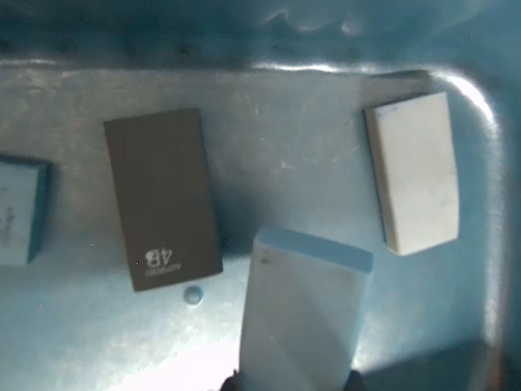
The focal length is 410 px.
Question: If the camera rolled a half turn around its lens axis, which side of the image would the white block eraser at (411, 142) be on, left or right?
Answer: left

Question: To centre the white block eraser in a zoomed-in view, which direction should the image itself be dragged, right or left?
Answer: left

